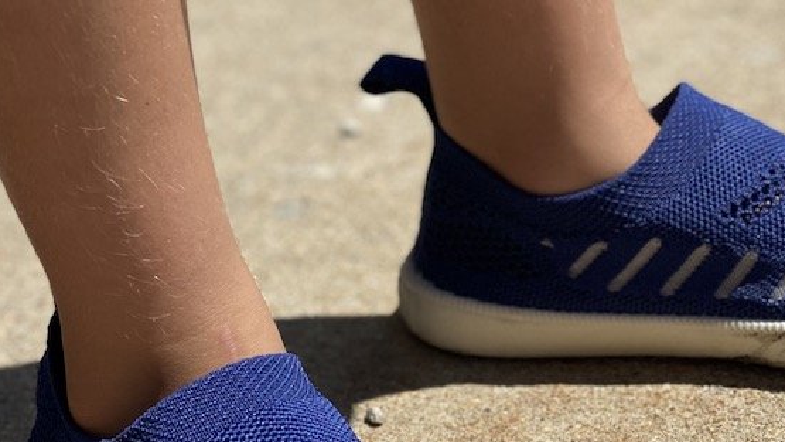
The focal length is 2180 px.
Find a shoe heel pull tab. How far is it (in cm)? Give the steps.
Pixel: (400, 80)
Endpoints: (371, 67), (433, 97)
Size in the image = sqrt((433 - 371)^2 + (97 - 67)^2) = 69 px
True size: about 2.2 cm
Distance = focal length * true size / size in the image = 2180 * 2.2 / 69 = 69.5 cm
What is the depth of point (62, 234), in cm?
54.5
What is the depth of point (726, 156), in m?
0.665
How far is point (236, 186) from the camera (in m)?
0.884
